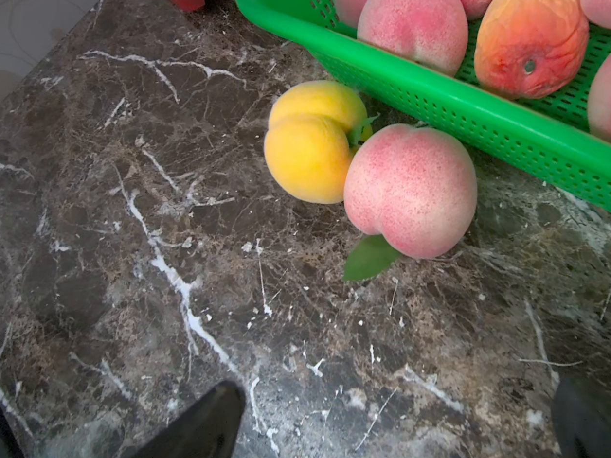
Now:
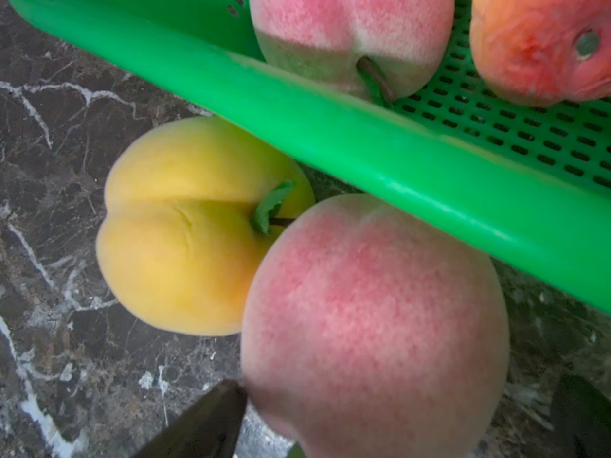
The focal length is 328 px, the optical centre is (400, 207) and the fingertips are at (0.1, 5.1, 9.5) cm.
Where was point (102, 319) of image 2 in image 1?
[215, 211]
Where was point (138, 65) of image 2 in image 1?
[316, 42]
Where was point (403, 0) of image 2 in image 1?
[442, 35]
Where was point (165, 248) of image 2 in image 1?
[313, 136]
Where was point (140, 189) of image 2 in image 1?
[300, 108]
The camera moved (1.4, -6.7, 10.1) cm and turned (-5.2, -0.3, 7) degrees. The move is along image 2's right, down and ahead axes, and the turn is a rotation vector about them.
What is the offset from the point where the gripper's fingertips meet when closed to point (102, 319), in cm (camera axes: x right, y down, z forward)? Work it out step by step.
Match in image 1: (215, 211)
Lens distortion: small
With the camera's turn undone = (215, 211) rotated by (5.2, 0.3, -7) degrees = (217, 204)
Parallax in x = 217 - 102 = 115 px
Pixels from centre = 217 - 400 = -183 px
Depth = (focal length * move right - pixels from centre * move ahead) / parallax = (328 * 1.4 - (-183) * 10.1) / 115 = (459.2 - (-1848.3)) / 115 = 2307.5 / 115 = 20.1 cm
Right of the camera ≈ -18.4 cm
Down from the camera ≈ 6.4 cm
Offset = (right, down, depth) - fingertips = (-18.4, 6.4, 20.1) - (0.1, 5.1, 9.5) = (-18.5, 1.3, 10.6) cm
Is that point where the fingertips would close? no
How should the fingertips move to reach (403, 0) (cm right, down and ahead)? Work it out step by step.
Match in image 1: (442, 35)
Lens distortion: small, but non-square pixels can throw off triangulation
Estimated depth ≈ 11.3 cm
Right of the camera ≈ 0.1 cm
Down from the camera ≈ -6.7 cm
Offset = (right, down, depth) - fingertips = (0.1, -6.7, 11.3) - (0.1, 5.1, 9.5) = (0.0, -11.8, 1.8) cm
Is that point where the fingertips would close? no
